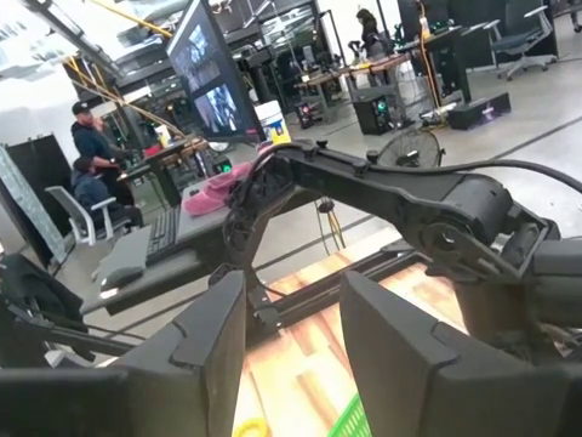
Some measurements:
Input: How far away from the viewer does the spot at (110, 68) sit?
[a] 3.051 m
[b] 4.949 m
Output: [b] 4.949 m
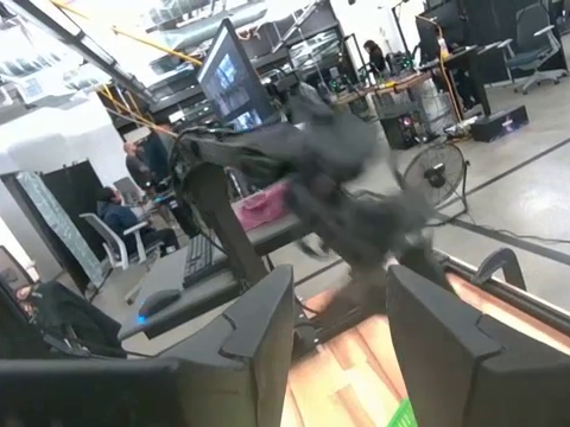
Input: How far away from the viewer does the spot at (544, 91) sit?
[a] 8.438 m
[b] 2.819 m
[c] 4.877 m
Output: [c] 4.877 m
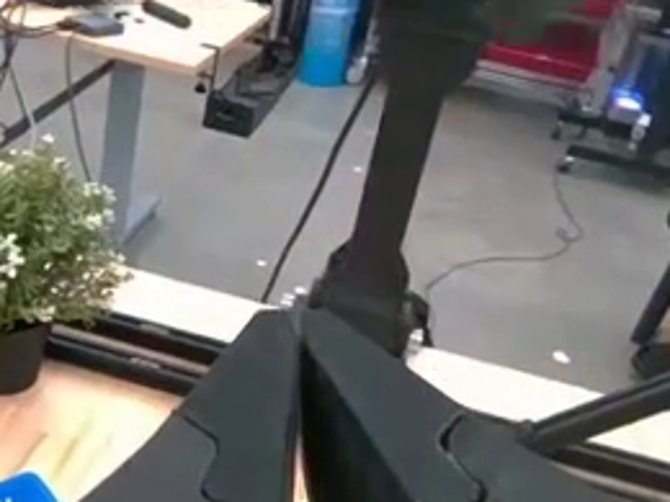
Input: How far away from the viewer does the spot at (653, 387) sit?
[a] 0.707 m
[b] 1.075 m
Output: [a] 0.707 m
